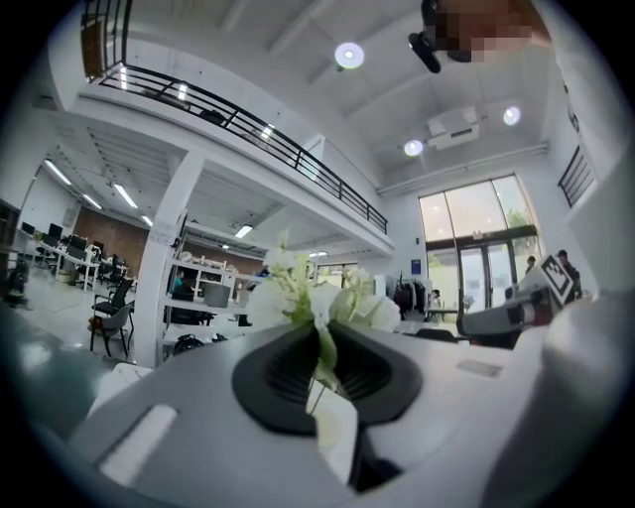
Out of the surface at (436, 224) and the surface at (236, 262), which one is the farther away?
The surface at (236, 262) is the more distant one.
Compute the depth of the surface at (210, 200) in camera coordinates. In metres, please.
That's 2.62 m.
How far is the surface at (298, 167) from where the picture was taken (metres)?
Close to 2.67 m.
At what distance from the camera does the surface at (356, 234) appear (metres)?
It's 3.27 m away.
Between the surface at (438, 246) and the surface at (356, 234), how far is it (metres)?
Straight line: 2.92 m.
